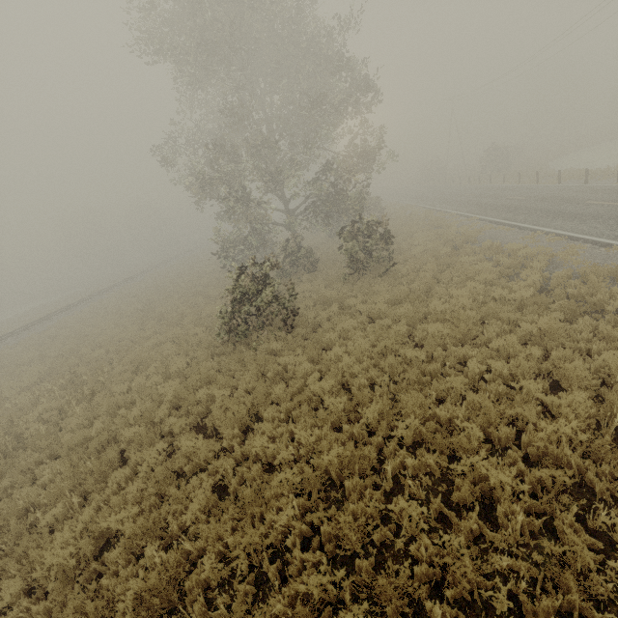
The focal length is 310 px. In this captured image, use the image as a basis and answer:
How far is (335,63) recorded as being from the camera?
58.2 ft

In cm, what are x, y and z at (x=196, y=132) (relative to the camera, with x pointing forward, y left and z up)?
(2381, 867, 1358)

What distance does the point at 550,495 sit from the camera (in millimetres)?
4352

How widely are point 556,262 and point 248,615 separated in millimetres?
13593

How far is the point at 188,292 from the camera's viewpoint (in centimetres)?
2433

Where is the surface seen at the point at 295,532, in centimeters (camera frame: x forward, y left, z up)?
(492, 21, -356)

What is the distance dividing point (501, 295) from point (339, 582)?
8921 mm

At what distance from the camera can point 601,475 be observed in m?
4.56

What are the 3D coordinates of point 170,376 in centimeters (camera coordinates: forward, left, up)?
(1162, 521, -252)

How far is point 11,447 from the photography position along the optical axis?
9.37 metres

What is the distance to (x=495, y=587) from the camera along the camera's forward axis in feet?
12.5

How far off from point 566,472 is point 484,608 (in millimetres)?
2469

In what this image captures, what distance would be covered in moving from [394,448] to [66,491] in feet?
23.9

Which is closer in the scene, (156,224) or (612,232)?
(612,232)

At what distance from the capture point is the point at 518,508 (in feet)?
13.2

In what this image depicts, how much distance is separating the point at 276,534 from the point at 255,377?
4.83 m

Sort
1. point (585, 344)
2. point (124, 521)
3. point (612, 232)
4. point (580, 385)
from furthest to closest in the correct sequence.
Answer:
point (612, 232), point (585, 344), point (580, 385), point (124, 521)

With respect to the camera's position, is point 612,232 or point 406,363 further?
point 612,232

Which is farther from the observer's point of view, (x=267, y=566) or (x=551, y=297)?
(x=551, y=297)

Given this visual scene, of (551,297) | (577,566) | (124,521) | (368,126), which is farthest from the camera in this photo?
(368,126)

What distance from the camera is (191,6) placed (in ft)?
52.1

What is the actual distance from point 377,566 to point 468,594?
1.16m
